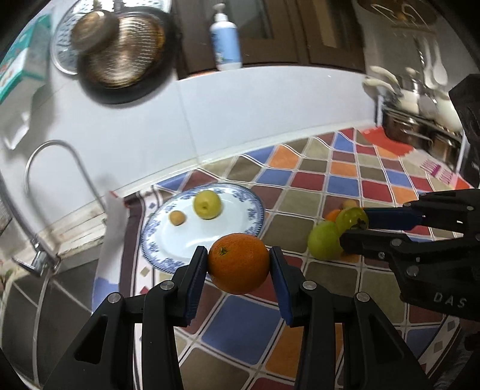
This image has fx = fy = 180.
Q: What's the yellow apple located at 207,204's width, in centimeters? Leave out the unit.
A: 5.0
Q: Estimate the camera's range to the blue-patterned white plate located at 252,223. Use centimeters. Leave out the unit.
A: 28.2
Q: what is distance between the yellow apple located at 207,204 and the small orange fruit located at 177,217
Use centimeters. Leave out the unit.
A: 6.4
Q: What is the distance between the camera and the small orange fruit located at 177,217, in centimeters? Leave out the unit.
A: 31.6
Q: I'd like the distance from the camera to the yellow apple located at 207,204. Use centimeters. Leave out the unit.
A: 30.0
